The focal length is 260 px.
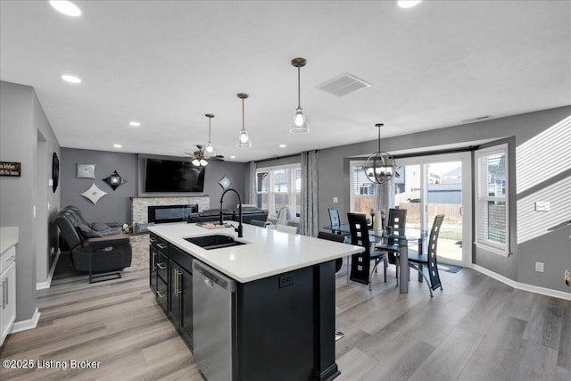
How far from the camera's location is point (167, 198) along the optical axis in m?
8.10

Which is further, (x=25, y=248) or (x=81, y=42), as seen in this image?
(x=25, y=248)

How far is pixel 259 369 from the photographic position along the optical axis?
5.21 feet

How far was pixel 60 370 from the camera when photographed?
2031 millimetres

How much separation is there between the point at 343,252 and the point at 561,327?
2.57 m

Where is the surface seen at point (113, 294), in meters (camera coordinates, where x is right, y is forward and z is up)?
(-2.32, 3.49, -1.40)

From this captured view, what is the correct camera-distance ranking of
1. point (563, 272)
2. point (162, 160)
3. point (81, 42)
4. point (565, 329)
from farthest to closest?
point (162, 160) > point (563, 272) > point (565, 329) > point (81, 42)

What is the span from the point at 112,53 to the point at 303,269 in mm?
2268

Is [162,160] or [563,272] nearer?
[563,272]

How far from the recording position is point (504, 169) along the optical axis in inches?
163

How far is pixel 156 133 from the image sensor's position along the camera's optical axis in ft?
16.5

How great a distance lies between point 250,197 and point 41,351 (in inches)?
298

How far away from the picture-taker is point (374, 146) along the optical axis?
5.56 m

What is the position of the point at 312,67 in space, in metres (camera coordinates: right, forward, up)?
(0.24, 2.31, 1.10)

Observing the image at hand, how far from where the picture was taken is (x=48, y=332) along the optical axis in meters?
2.55

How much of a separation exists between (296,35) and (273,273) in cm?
164

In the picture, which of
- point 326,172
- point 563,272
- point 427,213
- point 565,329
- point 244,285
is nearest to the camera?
point 244,285

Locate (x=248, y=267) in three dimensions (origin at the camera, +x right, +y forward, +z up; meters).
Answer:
(-0.23, 1.64, -0.49)

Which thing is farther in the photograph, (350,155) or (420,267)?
(350,155)

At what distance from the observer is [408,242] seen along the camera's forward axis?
365cm

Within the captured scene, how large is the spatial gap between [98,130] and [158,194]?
3.61 metres

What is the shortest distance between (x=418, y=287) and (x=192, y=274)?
10.7 feet

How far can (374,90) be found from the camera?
286 cm
